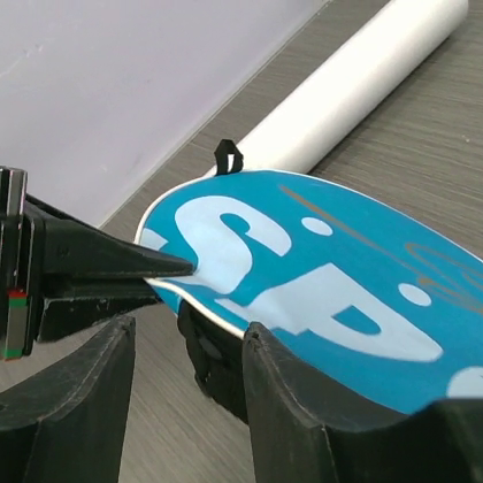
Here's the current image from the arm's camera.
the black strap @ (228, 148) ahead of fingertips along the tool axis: 7.8 inches
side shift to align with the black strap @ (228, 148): Right 1.0 inches
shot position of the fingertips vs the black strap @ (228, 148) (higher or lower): Lower
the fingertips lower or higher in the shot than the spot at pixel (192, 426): Higher
